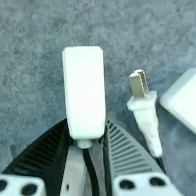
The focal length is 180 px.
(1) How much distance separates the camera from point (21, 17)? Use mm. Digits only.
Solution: 109
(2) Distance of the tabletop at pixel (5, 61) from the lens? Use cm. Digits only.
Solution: 11.5
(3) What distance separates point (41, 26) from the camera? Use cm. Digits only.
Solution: 10.9
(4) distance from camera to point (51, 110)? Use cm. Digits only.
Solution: 11.8
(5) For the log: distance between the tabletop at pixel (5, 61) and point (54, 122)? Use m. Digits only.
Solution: 0.050
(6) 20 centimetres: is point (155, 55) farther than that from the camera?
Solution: No
